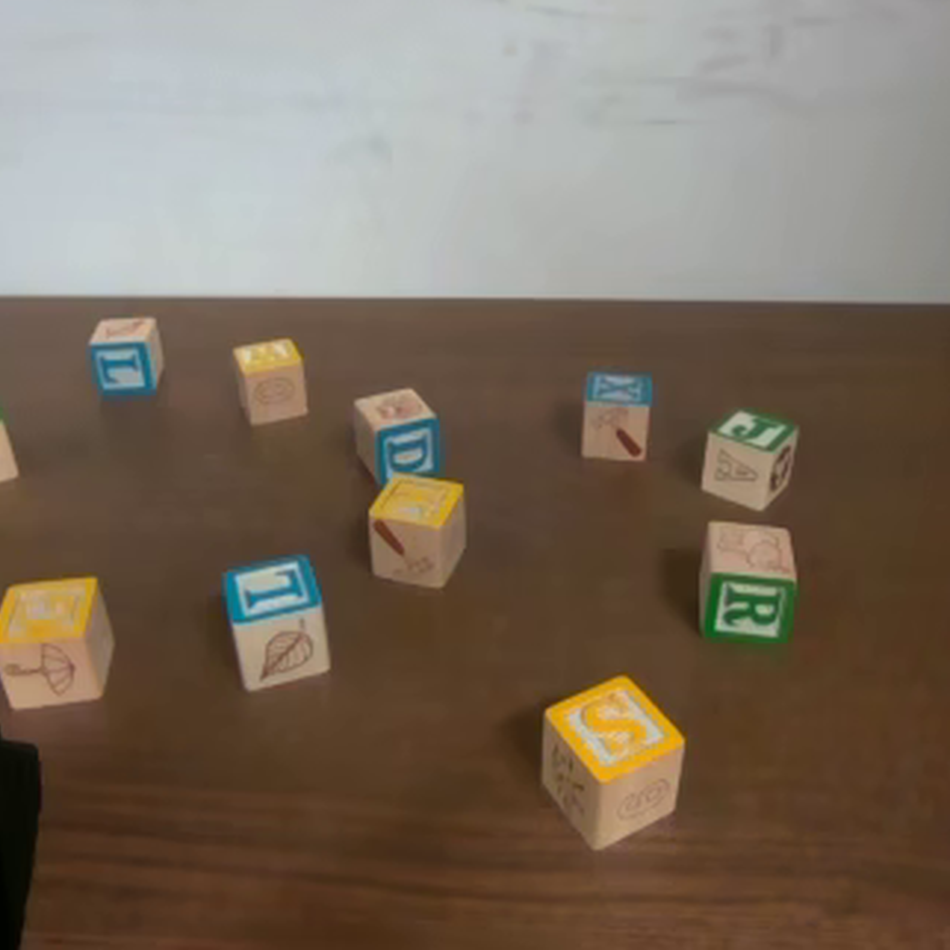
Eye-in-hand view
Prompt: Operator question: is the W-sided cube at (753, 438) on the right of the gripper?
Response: yes

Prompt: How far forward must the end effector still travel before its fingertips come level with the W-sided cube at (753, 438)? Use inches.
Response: Close to 11.7 inches.

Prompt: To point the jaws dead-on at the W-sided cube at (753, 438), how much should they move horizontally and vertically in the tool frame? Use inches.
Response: Move 4.6 inches to the right and 4.2 inches down.

